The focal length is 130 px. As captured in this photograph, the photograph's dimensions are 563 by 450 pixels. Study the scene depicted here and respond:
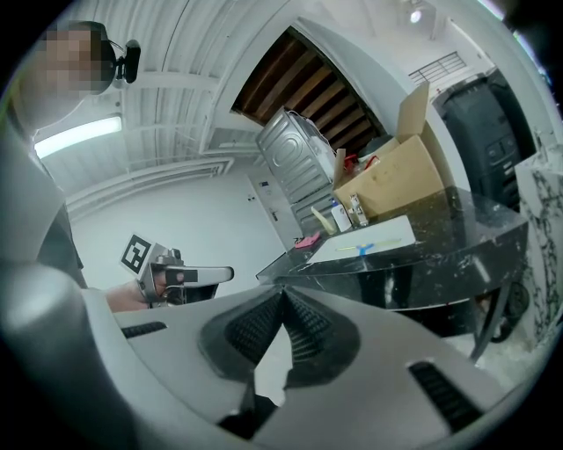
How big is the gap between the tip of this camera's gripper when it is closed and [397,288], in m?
0.342

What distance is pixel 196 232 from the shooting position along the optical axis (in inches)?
77.42

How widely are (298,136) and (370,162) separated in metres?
0.671

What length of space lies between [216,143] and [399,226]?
2721 mm

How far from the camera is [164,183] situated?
172.3cm

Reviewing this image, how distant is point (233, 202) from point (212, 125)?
146.4 cm

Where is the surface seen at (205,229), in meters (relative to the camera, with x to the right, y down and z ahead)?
(-1.308, 0.145, 2.071)

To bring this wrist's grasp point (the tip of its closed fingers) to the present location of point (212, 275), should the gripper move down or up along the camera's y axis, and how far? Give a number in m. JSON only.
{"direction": "down", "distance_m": 0.030}

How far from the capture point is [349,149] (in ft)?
7.476

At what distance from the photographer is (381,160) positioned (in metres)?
0.508

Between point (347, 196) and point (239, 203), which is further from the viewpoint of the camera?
point (239, 203)

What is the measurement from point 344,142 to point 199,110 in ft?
7.773

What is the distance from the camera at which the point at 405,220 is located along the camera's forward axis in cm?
42.7

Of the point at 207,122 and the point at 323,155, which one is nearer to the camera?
the point at 323,155

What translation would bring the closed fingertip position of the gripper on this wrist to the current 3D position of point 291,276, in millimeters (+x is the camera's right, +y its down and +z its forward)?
(44, 166, 396)

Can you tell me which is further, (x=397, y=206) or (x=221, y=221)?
(x=221, y=221)

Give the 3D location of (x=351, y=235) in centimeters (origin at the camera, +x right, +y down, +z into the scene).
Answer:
(35.4, 7.5, 63.3)

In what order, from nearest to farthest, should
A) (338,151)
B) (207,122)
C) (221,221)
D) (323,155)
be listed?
1. (338,151)
2. (323,155)
3. (207,122)
4. (221,221)

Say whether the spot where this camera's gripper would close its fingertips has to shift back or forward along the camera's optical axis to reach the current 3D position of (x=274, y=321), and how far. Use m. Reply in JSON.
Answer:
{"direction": "back", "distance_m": 0.020}

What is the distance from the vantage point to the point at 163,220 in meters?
1.685

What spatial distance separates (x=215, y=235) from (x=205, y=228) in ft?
0.686

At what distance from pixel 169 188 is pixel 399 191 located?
290.3cm

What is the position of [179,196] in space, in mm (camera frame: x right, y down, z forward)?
(-1775, -433, 1948)

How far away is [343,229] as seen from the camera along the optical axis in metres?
0.708

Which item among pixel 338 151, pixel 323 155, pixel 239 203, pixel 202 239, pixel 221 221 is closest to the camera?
pixel 338 151

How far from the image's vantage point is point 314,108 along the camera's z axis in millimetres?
1532

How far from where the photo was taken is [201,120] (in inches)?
57.82
